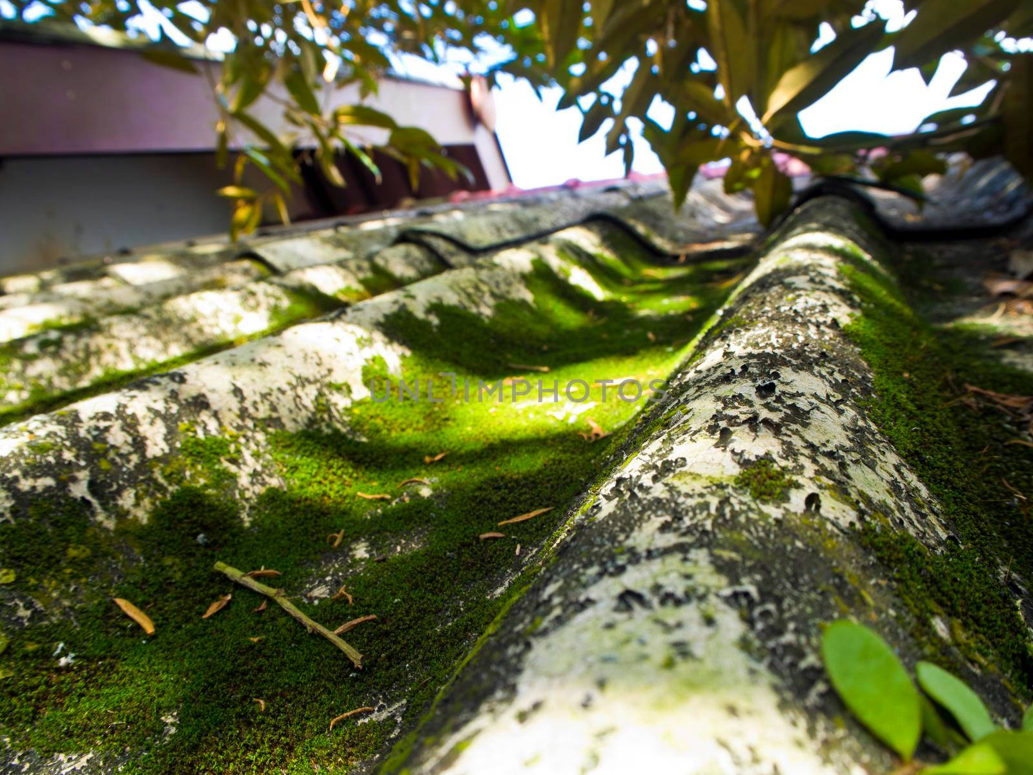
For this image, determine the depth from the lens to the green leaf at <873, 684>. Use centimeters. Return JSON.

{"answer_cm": 18.4}

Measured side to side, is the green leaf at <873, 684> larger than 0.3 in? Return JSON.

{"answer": true}

